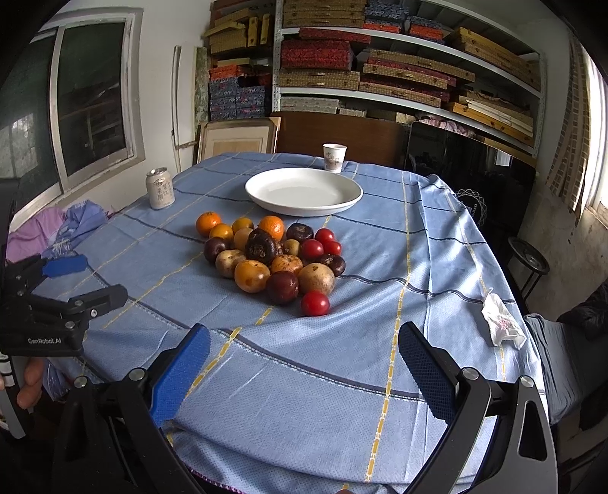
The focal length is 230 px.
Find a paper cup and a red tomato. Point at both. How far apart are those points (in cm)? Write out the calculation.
Paper cup: pixel (334, 153), depth ~ 65.5 cm
Red tomato: pixel (315, 304), depth ~ 25.0 cm
Offset in the image plane ~ 37.8 cm
Depth offset = 65.5 - 25.0 = 40.5 cm
Total distance = sqrt(offset in the image plane**2 + depth offset**2) = sqrt(37.8**2 + 40.5**2) = 55.4 cm
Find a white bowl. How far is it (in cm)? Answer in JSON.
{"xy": [284, 191], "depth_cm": 54.3}
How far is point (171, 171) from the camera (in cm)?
145.5
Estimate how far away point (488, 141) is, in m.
1.013
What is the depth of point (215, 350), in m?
0.194
